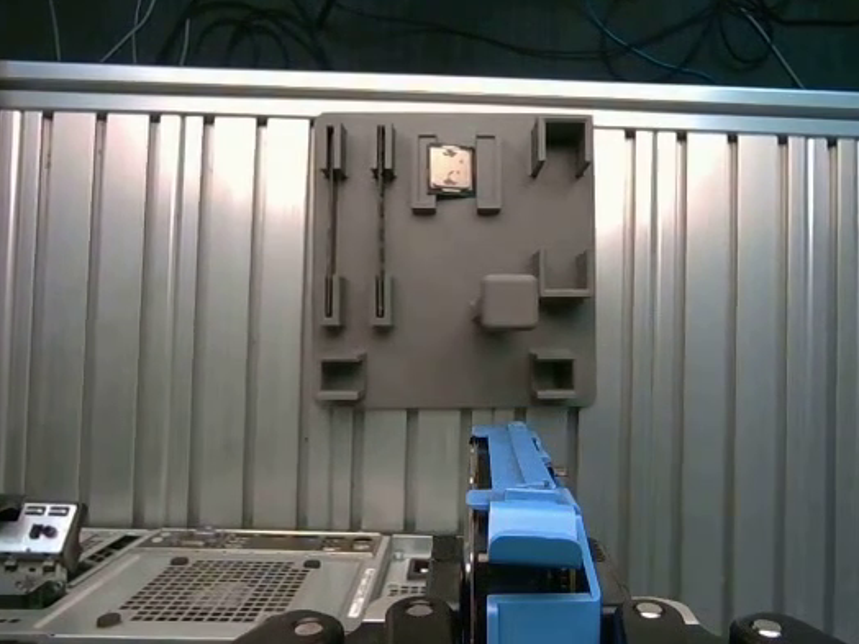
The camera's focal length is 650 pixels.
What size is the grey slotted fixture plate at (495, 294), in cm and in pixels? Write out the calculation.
True size ~ 21.4 cm
Opposite edges: (453, 115), (453, 407)
Size in the image = 407 - 115 = 292 px
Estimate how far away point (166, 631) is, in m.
0.306
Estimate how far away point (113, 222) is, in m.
0.477
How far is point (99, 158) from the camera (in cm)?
48.1
